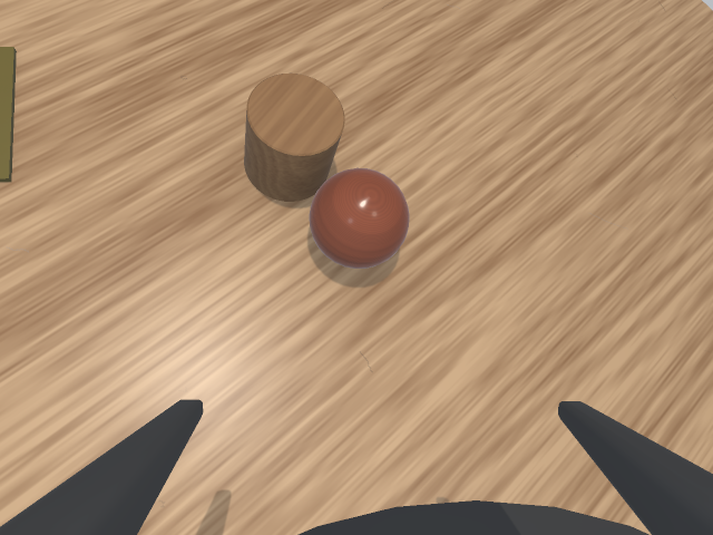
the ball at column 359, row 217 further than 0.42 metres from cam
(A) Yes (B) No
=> B
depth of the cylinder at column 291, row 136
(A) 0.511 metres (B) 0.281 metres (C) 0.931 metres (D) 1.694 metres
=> B
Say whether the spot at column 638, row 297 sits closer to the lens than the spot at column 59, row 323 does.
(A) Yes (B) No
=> B
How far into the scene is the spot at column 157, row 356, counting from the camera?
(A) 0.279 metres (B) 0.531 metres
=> A
